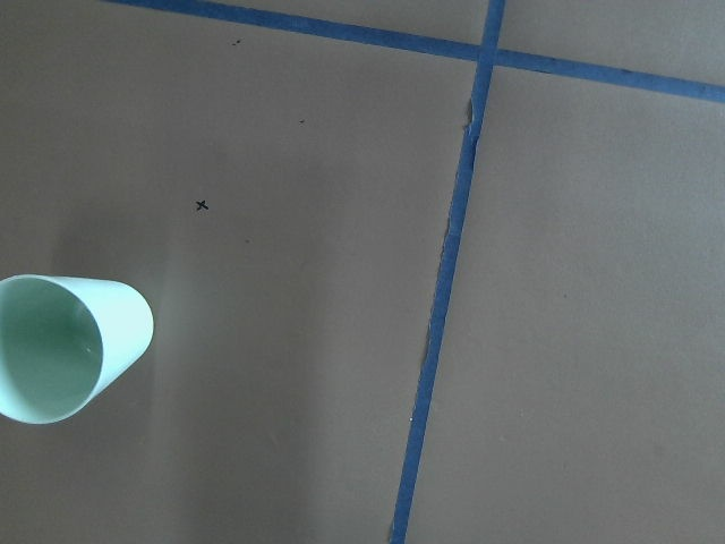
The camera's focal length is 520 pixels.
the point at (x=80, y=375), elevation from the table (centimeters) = 2.7
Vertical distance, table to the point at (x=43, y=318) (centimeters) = 3.0
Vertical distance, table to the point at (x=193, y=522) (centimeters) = 0.0
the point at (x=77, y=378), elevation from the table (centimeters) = 3.2
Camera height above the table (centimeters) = 34.1
